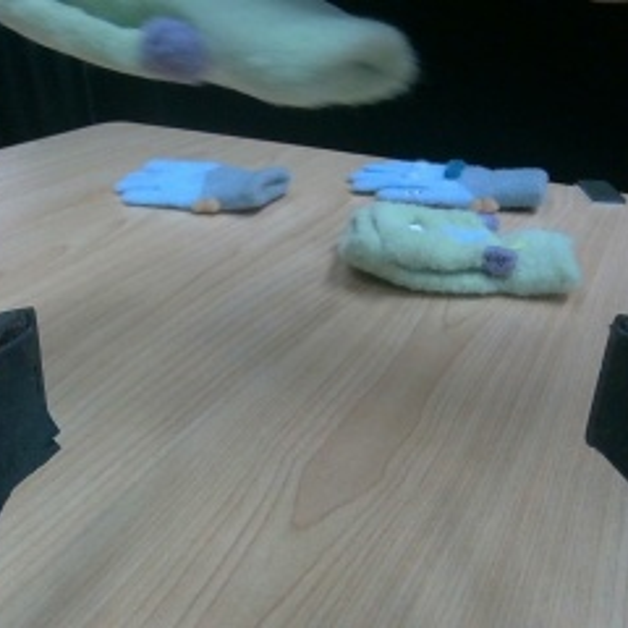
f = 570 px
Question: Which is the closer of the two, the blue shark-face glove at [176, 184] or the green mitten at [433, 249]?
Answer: the green mitten

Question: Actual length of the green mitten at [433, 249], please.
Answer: 4 inches

